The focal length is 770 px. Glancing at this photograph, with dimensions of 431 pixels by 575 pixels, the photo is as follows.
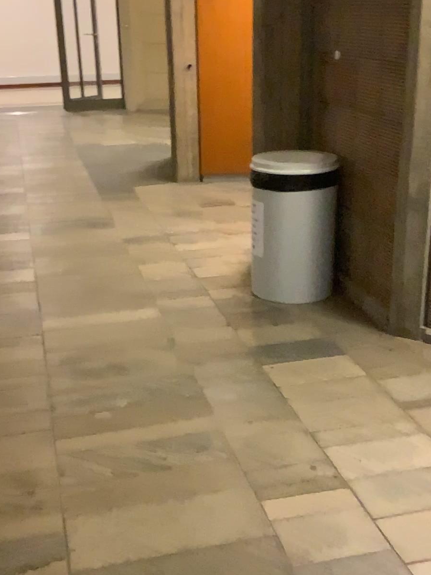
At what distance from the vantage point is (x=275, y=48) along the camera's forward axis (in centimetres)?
406

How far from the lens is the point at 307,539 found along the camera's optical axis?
2.25 m

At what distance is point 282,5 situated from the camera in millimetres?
3984

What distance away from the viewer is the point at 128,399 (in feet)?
10.0

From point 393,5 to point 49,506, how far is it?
248 cm

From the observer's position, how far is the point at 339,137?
4.01m

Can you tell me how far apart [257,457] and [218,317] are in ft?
4.11

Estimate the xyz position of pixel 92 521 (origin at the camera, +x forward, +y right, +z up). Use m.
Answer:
(2.33, -0.37, -0.71)

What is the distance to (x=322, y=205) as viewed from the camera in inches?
153

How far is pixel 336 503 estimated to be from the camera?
240cm

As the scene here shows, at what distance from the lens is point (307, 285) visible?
3968mm

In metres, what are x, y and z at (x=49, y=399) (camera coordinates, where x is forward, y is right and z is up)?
(3.06, -0.66, -0.45)

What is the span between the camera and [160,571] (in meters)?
2.12

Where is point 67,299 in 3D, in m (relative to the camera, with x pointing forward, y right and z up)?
(4.08, -0.79, -0.06)

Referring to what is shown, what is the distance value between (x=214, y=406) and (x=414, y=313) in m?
1.09

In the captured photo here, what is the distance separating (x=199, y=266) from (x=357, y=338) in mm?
1255
